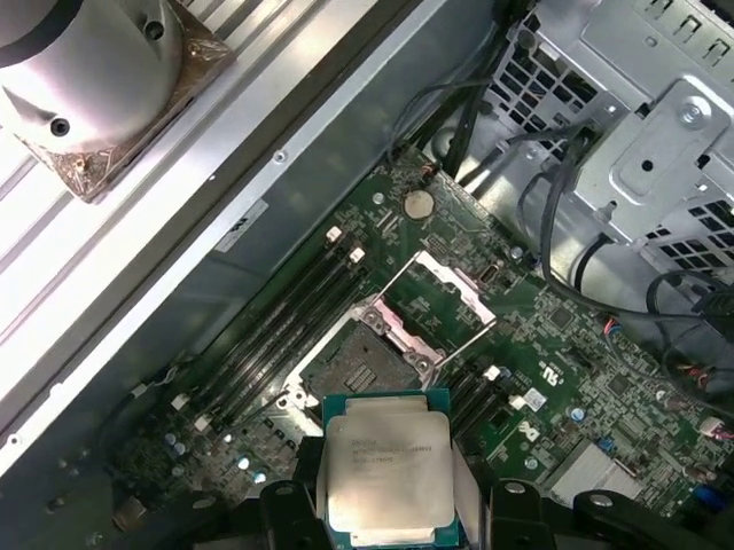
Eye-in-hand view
true distance the spot at pixel (571, 476) to the cpu cover at (446, 296) (centimeters)	14.0
true distance the spot at pixel (212, 439) to the spot at pixel (606, 354) (centimeters)	26.4
true distance the spot at pixel (469, 49) to the spot at pixel (494, 45) (centimeters)	1.7
true distance the spot at pixel (319, 78) to the spot at pixel (52, 303) (centimeters)	29.4
